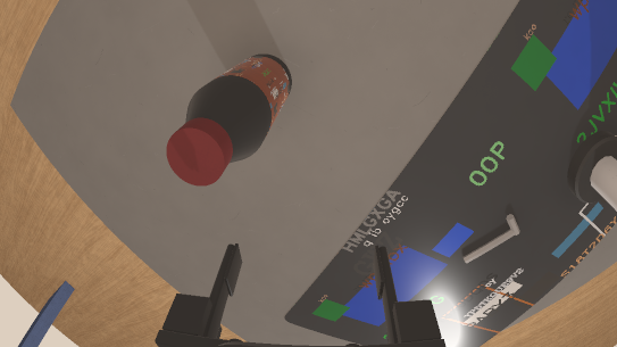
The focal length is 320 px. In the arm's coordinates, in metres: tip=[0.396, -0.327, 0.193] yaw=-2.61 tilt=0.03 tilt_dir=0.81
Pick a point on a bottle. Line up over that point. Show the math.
Bottle: at (228, 118)
Where the gripper would land: (322, 126)
Offset right in the picture ≈ -0.041 m
Offset up in the picture ≈ 0.052 m
Picture right, in the arm's axes = (cos(yaw), sin(yaw)) = (cos(-2.61), sin(-2.61)) = (-0.862, -0.507)
Picture up, in the arm's axes = (-sin(yaw), cos(yaw)) = (0.507, -0.862)
Move = offset right × picture right + offset up × picture up = -0.041 × (-0.862, -0.507) + 0.052 × (0.507, -0.862) = (0.062, -0.024) m
Target = tip + move = (0.396, -0.327) + (0.062, -0.024) = (0.458, -0.351) m
Distance to move = √(0.062² + (-0.024)²) = 0.066 m
Lined up to begin with (within 0.02 m)? 0.066 ≥ 0.02, so no
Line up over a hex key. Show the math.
Hex key: at (494, 241)
Where the gripper would land: (322, 126)
Offset right in the picture ≈ 0.206 m
Offset up in the picture ≈ -0.135 m
Picture right, in the arm's axes = (cos(yaw), sin(yaw)) = (cos(-2.61), sin(-2.61)) = (-0.862, -0.507)
Picture up, in the arm's axes = (-sin(yaw), cos(yaw)) = (0.507, -0.862)
Move = offset right × picture right + offset up × picture up = 0.206 × (-0.862, -0.507) + (-0.135) × (0.507, -0.862) = (-0.246, 0.012) m
Target = tip + move = (0.396, -0.327) + (-0.246, 0.012) = (0.150, -0.315) m
Distance to move = √((-0.246)² + 0.012²) = 0.246 m
Lined up to begin with (within 0.02 m)? 0.246 ≥ 0.02, so no
